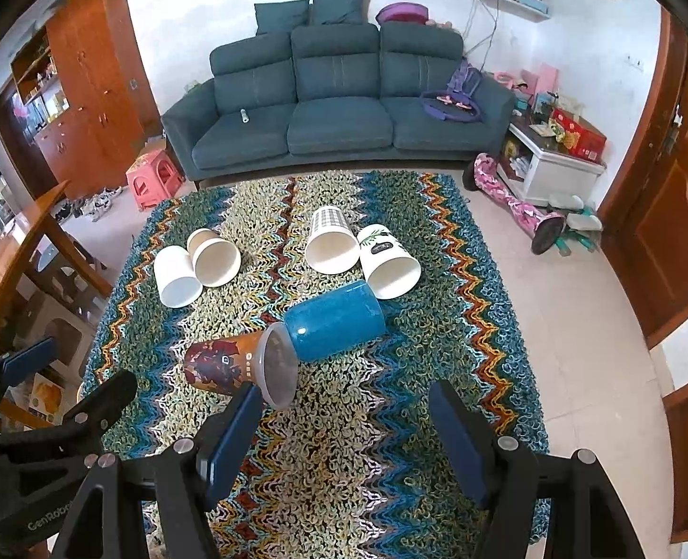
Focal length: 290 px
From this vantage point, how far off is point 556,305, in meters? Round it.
~1.07 meters
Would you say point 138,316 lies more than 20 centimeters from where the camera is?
yep
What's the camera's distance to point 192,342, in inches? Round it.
~14 inches
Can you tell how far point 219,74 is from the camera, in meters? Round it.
~1.52 meters
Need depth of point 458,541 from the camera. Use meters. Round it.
~0.19 meters
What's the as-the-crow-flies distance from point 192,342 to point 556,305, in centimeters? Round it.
~137 centimeters
